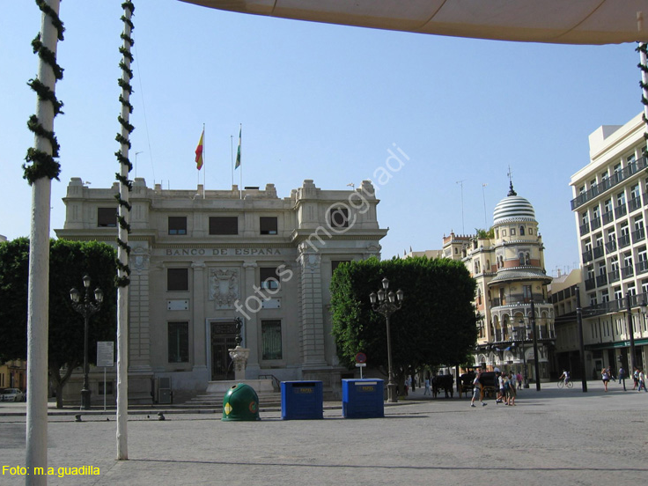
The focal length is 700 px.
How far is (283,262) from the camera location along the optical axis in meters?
49.2

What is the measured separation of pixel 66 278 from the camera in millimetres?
37594

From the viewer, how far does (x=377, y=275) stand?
41.6 m

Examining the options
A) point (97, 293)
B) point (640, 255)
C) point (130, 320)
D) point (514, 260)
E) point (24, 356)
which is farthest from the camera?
point (514, 260)

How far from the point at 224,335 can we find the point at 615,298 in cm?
3399

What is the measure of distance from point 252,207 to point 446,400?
19.2 metres

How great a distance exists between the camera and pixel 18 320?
35906mm

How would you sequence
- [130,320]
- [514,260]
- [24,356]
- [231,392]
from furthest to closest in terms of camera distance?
[514,260] → [130,320] → [24,356] → [231,392]

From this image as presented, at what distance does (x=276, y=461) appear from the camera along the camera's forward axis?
11.2 m

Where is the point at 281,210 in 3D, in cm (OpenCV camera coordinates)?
(-305, -229, 4991)

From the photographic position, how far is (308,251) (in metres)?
47.4

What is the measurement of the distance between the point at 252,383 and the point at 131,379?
32.6 feet

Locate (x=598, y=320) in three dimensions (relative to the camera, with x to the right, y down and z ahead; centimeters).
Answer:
(2487, 707, 6344)

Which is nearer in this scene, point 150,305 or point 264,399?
point 264,399

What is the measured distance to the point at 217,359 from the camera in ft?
154

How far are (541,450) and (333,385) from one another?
1360 inches

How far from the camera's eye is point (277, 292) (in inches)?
1923

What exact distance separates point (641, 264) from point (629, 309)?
16233 millimetres

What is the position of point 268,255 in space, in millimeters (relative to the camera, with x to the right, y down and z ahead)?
(-3907, 893, 48875)

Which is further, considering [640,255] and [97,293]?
[640,255]

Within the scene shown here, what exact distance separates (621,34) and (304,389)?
711 inches

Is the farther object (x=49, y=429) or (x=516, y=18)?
(x=49, y=429)

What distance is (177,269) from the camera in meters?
47.7
